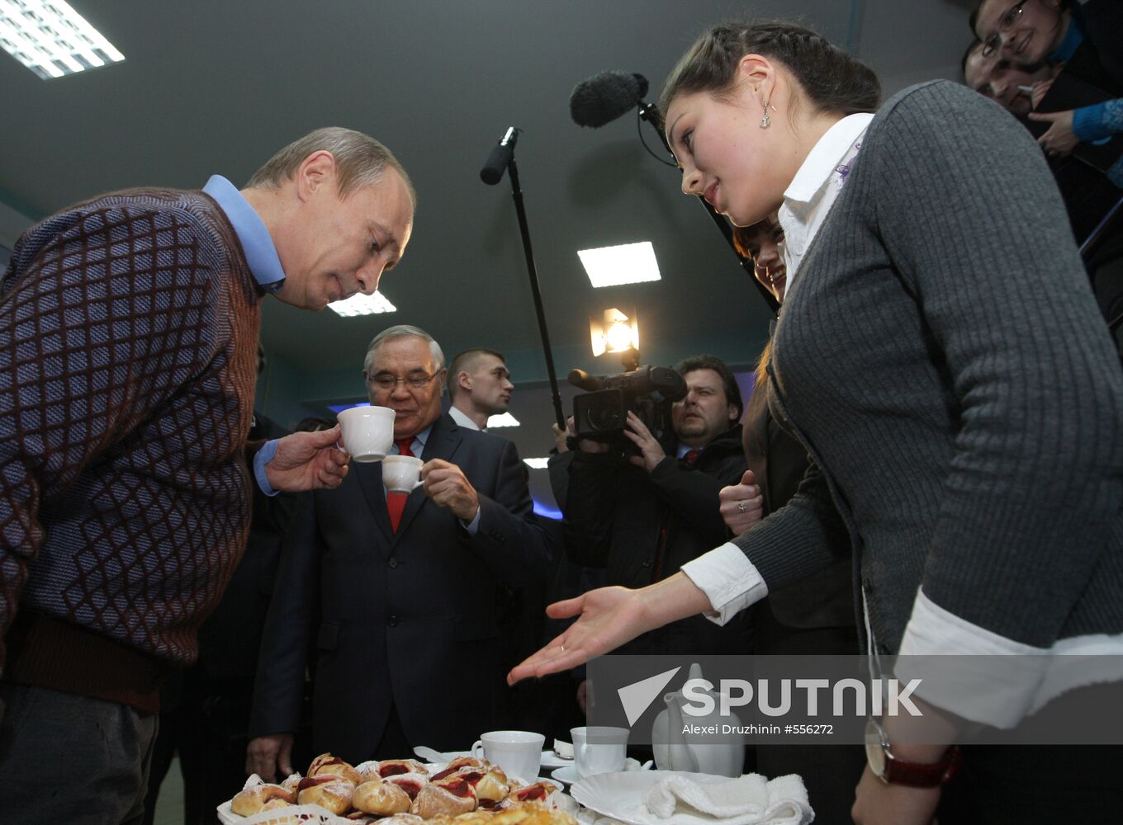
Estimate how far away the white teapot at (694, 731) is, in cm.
100.3
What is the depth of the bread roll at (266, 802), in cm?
79.5
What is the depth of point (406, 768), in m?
0.912
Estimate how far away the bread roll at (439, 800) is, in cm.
79.2
